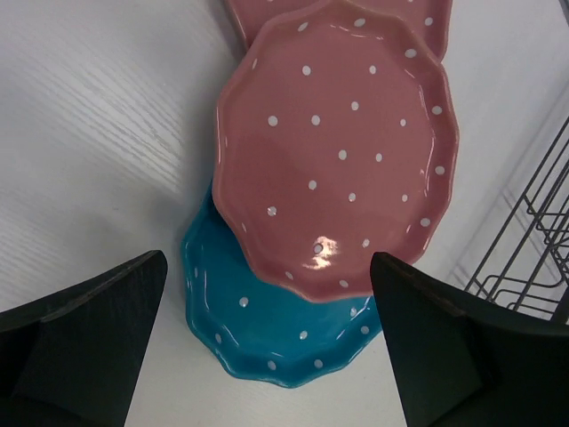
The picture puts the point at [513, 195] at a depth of 396 millimetres.
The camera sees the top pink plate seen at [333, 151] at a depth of 244 millimetres.
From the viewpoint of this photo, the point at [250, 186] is 217 millimetres away.
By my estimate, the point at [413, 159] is 279 millimetres from the camera.
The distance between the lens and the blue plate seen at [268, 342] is 268 millimetres.
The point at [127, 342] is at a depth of 113 millimetres.
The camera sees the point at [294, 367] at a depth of 278 millimetres.
